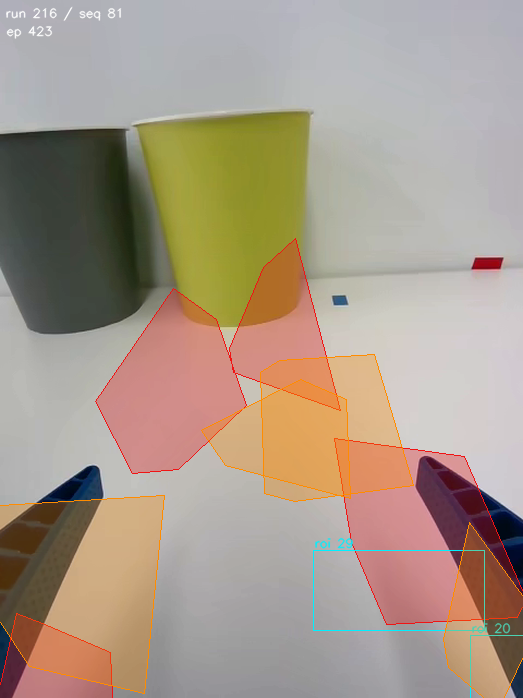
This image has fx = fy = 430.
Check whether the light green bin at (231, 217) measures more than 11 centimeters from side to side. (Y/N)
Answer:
Y
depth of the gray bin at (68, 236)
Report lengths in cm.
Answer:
48.8 centimeters
